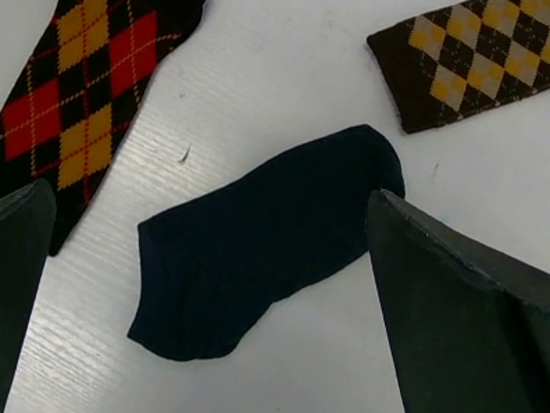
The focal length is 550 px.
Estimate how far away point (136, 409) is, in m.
0.317
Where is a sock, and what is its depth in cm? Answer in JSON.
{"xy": [238, 249], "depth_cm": 33.0}
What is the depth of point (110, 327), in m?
0.324
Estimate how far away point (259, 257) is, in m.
0.331
